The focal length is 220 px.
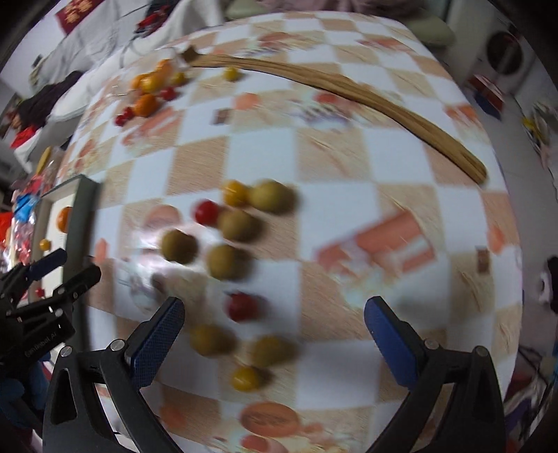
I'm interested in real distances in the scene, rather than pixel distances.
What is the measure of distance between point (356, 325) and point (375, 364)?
3.9 cm

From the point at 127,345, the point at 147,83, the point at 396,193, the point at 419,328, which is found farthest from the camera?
the point at 147,83

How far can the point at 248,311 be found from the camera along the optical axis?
143mm

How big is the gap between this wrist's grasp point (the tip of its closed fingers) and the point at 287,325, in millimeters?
39

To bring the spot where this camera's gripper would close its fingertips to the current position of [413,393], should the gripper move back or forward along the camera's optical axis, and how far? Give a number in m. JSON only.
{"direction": "back", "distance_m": 0.088}

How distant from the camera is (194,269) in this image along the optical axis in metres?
0.173

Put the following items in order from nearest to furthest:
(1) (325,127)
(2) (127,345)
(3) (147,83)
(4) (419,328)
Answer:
(2) (127,345) < (4) (419,328) < (1) (325,127) < (3) (147,83)

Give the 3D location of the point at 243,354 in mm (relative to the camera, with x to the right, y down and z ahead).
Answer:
(-24, 93, 152)

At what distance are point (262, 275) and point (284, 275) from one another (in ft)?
0.055

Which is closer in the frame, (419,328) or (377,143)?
(419,328)

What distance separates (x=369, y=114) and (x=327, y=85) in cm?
5.6

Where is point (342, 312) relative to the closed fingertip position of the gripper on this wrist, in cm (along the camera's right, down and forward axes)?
(5.0, 1.9, 1.8)

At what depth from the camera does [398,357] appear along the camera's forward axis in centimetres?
6.5

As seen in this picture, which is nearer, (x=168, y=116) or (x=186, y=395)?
(x=186, y=395)

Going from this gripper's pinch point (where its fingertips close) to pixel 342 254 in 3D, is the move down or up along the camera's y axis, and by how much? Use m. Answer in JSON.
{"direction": "up", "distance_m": 0.024}

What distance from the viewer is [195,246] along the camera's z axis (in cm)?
17.8

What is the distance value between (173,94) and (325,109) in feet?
0.683

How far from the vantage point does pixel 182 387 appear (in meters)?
0.151

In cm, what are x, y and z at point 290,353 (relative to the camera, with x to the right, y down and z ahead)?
(1.3, 8.8, 14.7)

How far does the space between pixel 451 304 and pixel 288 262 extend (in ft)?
0.491

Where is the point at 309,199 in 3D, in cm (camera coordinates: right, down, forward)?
(2.9, -3.1, 17.0)

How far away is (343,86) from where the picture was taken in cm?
18.1

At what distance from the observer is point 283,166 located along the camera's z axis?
7.09 inches

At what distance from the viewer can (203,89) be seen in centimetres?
22.6

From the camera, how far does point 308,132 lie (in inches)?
7.25

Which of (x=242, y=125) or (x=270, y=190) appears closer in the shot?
(x=270, y=190)

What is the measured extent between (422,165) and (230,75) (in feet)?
0.799
